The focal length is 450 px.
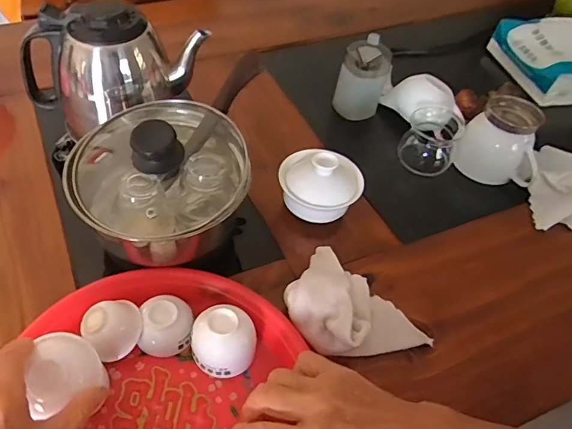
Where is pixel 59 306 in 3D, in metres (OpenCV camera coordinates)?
(-0.193, 0.078, 0.365)

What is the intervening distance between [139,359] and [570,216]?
0.48m

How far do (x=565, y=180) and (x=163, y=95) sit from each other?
0.45 m

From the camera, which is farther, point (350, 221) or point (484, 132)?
point (484, 132)

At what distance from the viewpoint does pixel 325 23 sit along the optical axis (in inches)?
32.03

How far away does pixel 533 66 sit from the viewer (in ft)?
2.27

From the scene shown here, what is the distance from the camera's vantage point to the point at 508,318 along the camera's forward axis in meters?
0.47

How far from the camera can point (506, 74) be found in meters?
0.75

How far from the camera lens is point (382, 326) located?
0.41 meters

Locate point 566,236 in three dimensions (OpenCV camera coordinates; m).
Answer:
(0.299, 0.026, 0.526)

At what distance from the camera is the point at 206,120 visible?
0.43 meters

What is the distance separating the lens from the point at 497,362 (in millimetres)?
420

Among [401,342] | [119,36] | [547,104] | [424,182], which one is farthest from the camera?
[547,104]

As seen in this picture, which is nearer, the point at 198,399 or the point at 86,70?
the point at 198,399

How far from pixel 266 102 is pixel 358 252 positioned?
0.26m

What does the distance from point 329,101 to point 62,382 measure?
1.615ft

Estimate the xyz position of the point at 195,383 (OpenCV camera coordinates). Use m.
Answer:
(-0.076, 0.140, 0.362)

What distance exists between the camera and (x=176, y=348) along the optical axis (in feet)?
1.22

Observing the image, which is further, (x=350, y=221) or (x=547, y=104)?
(x=547, y=104)

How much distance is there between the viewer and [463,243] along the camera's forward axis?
514mm

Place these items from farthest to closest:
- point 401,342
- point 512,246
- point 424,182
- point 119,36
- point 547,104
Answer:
point 547,104
point 424,182
point 512,246
point 119,36
point 401,342

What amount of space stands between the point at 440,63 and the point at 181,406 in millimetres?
709

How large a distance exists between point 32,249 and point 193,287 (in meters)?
0.17
